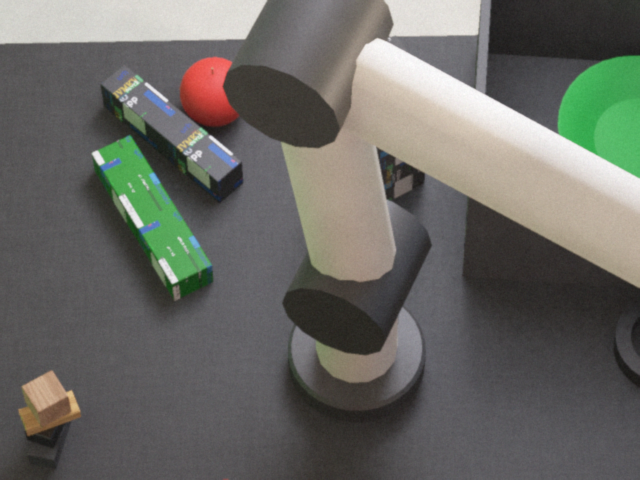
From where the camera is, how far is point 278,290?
2463mm

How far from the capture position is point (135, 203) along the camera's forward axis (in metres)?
2.478

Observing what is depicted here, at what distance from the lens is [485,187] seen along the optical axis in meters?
1.975

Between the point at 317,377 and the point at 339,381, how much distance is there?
23 millimetres

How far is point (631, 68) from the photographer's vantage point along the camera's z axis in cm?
252.0

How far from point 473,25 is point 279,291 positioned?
1425 millimetres

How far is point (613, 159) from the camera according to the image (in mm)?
2473

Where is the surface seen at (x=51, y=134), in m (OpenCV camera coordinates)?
(-0.296, -0.116, 2.569)

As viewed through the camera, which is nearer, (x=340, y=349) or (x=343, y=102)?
(x=343, y=102)

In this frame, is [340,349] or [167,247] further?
[167,247]

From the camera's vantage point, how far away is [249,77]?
1.937 m

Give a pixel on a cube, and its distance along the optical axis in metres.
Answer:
(46, 399), 2.295 metres

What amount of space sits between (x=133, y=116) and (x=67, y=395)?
379mm

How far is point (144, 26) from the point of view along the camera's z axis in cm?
380.2

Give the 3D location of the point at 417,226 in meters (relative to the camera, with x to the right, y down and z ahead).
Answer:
(0.094, -0.013, 2.247)

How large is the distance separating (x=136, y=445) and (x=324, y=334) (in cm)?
24.9

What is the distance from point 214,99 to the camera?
251.8 cm

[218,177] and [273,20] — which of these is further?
[218,177]
